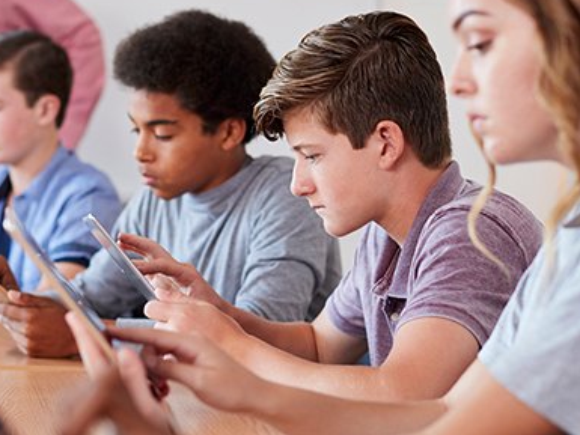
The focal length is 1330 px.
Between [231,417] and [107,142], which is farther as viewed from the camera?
[107,142]

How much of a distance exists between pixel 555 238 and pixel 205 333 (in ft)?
1.84

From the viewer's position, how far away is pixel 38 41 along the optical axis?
2942 millimetres

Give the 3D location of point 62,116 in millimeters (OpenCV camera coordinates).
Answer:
(-505, -224, 2919)

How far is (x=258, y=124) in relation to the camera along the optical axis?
1.90m

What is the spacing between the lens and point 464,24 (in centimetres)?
118

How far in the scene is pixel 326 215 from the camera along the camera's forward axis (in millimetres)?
1811

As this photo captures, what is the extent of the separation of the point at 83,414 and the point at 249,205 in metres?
1.65

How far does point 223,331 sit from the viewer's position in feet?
5.25

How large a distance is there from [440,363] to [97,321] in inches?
15.3

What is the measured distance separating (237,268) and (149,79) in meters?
0.37

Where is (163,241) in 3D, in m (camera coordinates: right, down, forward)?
(-0.24, 0.05, 2.50)

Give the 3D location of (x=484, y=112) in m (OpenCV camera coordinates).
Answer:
(0.17, -0.09, 1.17)

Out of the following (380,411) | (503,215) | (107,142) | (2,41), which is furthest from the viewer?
(107,142)

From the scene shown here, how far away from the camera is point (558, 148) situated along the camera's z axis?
1.16m

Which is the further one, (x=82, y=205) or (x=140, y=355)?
(x=82, y=205)

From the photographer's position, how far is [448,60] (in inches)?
151

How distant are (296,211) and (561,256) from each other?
1.14 meters

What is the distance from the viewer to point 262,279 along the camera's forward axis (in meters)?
2.16

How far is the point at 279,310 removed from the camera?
6.96 ft

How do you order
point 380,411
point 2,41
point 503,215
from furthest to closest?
1. point 2,41
2. point 503,215
3. point 380,411

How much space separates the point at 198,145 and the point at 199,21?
26 centimetres

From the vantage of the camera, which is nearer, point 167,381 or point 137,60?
point 167,381
